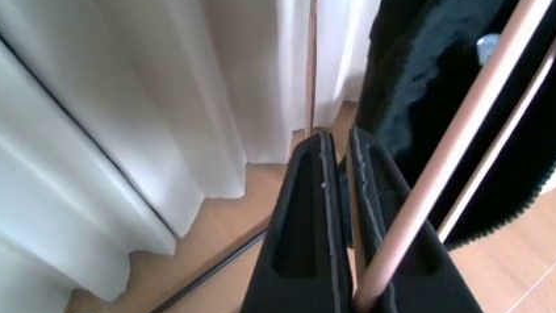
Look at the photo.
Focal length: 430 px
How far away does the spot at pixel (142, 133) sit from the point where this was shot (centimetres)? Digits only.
83.5
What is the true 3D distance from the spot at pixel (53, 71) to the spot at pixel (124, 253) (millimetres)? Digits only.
667
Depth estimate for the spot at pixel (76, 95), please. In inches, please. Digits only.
25.7
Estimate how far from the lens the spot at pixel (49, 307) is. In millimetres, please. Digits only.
1076
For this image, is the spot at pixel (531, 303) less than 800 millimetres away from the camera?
No.
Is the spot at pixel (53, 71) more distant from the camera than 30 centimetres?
Yes.
